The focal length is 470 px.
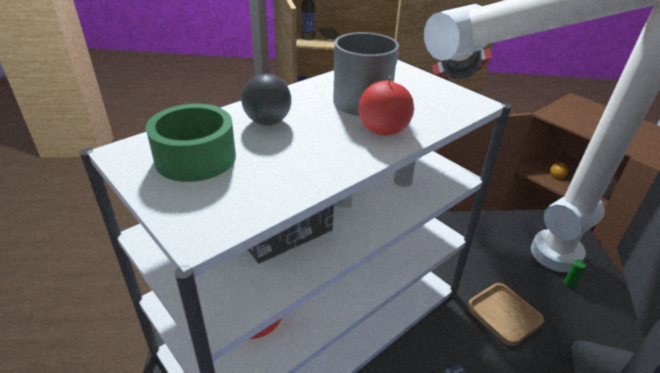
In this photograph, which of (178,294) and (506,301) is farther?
(506,301)

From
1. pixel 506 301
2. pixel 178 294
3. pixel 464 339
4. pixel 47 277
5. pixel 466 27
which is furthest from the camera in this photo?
pixel 47 277

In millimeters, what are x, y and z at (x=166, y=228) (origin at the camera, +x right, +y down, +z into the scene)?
(-160, 42, 459)

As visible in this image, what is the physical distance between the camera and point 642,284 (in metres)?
0.80

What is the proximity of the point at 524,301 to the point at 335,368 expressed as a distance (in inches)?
15.88

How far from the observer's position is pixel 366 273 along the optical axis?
2.571ft

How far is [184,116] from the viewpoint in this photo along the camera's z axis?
0.56 m

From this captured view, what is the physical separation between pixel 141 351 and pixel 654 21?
1.78 m

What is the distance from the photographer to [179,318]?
0.54 m

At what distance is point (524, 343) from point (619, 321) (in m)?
0.21

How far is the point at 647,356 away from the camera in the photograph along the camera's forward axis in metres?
0.69

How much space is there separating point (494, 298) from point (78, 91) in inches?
93.32

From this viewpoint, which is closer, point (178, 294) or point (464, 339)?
point (178, 294)

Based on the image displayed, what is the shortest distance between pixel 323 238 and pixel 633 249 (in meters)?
0.61

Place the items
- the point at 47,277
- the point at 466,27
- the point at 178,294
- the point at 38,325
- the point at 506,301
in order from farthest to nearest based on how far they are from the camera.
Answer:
the point at 47,277 > the point at 38,325 > the point at 506,301 > the point at 466,27 > the point at 178,294

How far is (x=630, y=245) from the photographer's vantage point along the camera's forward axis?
88.0 cm

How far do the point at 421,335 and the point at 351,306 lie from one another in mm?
214

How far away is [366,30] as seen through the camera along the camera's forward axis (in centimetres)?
212.3

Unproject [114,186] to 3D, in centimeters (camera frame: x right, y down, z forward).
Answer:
(-23.9, 0.0, 51.6)

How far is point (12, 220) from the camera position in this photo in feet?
7.44

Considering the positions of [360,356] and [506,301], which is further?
[506,301]

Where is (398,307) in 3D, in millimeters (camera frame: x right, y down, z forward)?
(133, 234, 900)

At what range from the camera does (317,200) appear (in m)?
0.50
